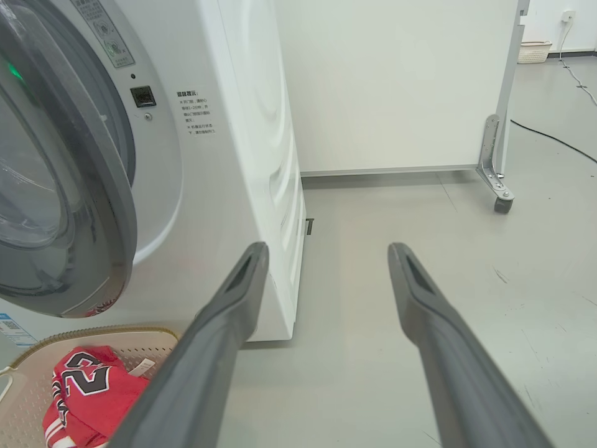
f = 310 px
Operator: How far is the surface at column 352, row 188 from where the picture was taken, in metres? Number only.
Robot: 0.999
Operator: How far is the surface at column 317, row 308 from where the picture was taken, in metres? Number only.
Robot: 0.622
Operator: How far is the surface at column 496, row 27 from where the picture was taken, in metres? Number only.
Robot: 0.686
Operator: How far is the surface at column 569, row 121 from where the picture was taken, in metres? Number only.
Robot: 1.239
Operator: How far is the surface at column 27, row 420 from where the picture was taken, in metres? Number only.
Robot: 0.440
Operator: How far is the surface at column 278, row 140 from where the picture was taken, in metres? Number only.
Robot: 0.536
